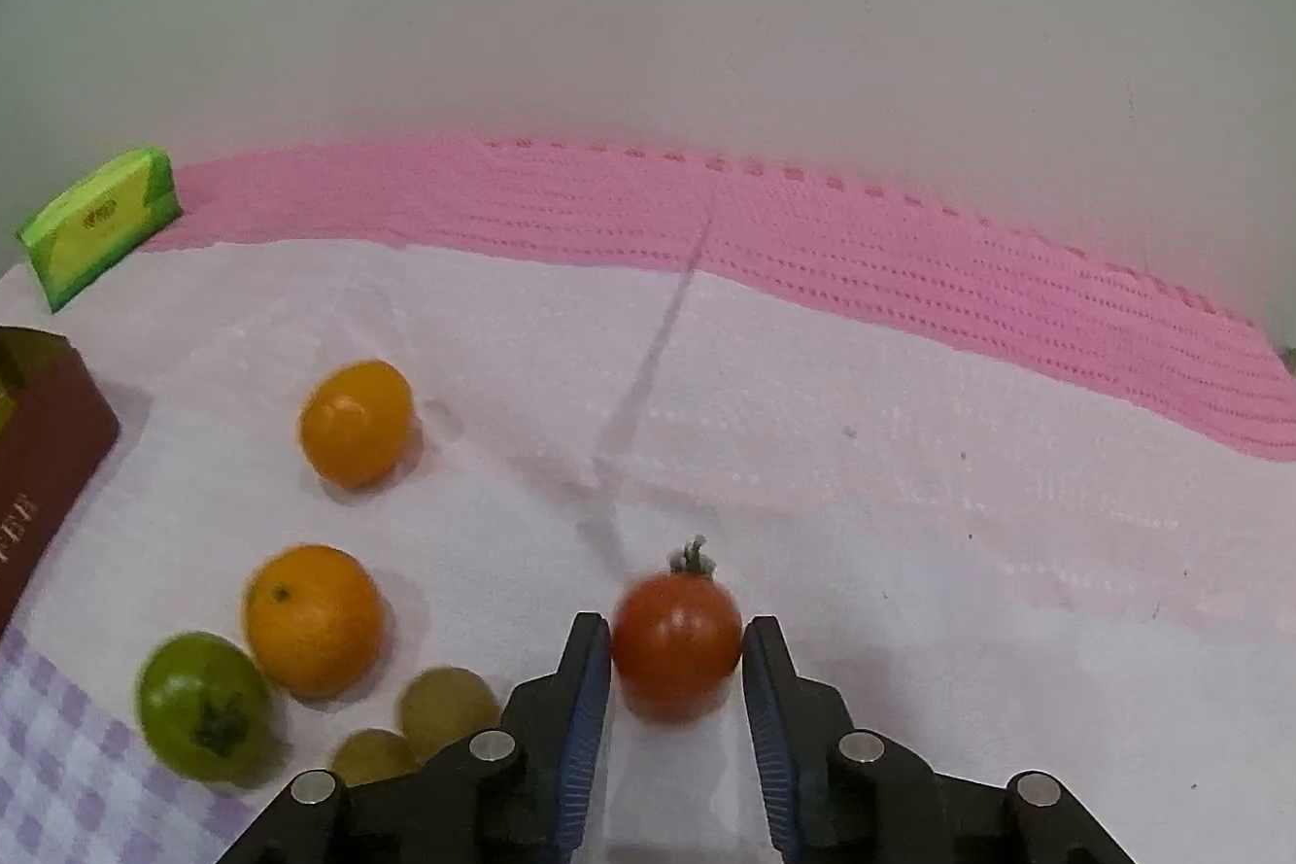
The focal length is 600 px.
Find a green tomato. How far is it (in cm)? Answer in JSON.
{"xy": [203, 703], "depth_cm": 9.6}
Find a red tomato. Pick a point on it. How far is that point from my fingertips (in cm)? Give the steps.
Where the fingertips would meet: at (676, 640), depth: about 12.9 cm
Red tomato: at (672, 624), depth: about 11.0 cm
Forward = object depth - fingertip depth = 11.0 - 12.9 = -1.9 cm
Right of the fingertips: about -0.1 cm
Down from the fingertips: about -0.9 cm
Total distance = sqrt(forward^2 + right^2 + down^2) = sqrt((-1.9)^2 + (-0.1)^2 + (-0.9)^2) = 2.1 cm
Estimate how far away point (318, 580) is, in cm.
12.2
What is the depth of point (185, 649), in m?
0.10
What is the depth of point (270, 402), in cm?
19.2
